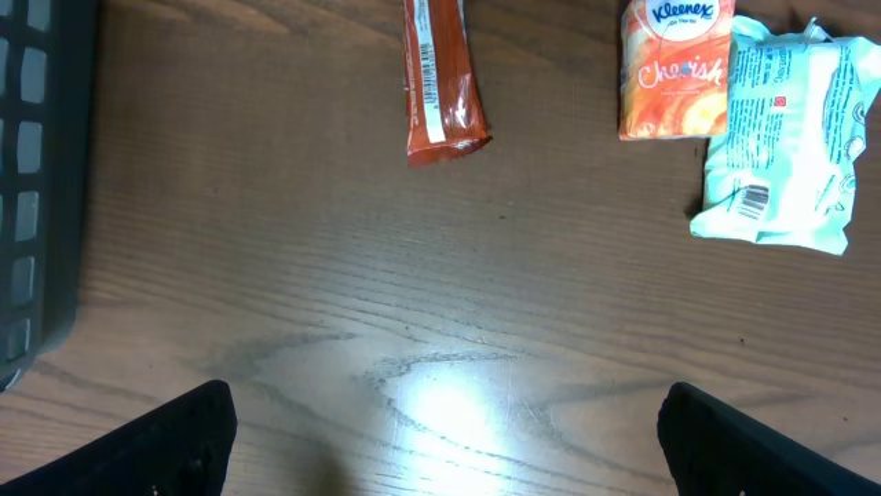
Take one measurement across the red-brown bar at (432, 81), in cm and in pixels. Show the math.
Actual size ≈ 3.9 cm
Edge pixels: (406, 82), (475, 80)
Size in the image = √((475 - 406)² + (82 - 80)²) = 69 px
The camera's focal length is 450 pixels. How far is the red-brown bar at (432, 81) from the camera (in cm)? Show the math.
Distance = focal length · actual size / size in the image = 450 · 3.9 / 69 = 25.4 cm
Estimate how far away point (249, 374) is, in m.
0.30
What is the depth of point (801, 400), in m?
0.30
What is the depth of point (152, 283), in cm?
29.6
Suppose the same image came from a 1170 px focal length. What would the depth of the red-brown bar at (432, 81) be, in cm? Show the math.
Distance = focal length · actual size / size in the image = 1170 · 3.9 / 69 = 66.1 cm
